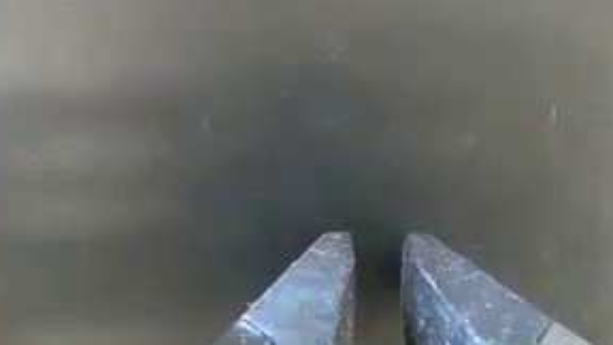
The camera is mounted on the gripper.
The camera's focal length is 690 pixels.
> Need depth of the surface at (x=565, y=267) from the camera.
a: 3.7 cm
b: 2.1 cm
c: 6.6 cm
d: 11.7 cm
d
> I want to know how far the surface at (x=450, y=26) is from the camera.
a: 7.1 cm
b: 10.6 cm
b
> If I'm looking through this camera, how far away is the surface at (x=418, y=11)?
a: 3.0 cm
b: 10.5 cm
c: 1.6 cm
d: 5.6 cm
b
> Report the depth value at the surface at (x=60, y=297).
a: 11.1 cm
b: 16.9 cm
a
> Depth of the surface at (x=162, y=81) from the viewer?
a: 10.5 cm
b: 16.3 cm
a
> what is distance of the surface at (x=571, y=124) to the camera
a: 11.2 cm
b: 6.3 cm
a
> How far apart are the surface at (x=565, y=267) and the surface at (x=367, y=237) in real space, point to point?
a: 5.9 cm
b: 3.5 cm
b
